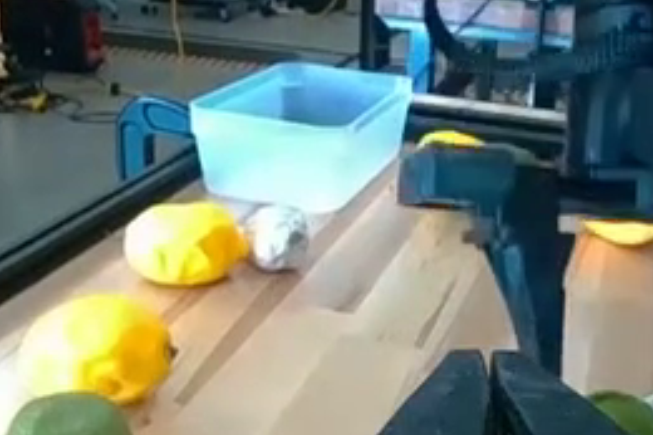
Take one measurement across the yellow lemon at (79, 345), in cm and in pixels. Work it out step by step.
True size: about 6.3 cm
Edge pixels: (22, 340), (172, 354)
Size in the image = sqrt((172 - 22)^2 + (354 - 340)^2) = 151 px
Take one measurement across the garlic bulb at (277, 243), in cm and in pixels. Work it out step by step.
True size: about 3.8 cm
Edge pixels: (277, 207), (277, 270)
Size in the image = 270 - 207 = 63 px
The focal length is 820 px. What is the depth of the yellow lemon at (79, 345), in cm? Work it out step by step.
Distance from the camera = focal length * true size / size in the image = 820 * 6.3 / 151 = 34.2 cm
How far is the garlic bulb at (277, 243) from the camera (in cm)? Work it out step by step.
Distance from the camera = focal length * true size / size in the image = 820 * 3.8 / 63 = 49.5 cm
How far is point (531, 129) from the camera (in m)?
0.787
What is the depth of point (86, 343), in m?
0.348
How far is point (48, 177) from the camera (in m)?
2.979
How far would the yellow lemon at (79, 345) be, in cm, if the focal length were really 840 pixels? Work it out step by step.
Distance from the camera = focal length * true size / size in the image = 840 * 6.3 / 151 = 35.0 cm
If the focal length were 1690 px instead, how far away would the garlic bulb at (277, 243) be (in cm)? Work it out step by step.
Distance from the camera = focal length * true size / size in the image = 1690 * 3.8 / 63 = 101.9 cm
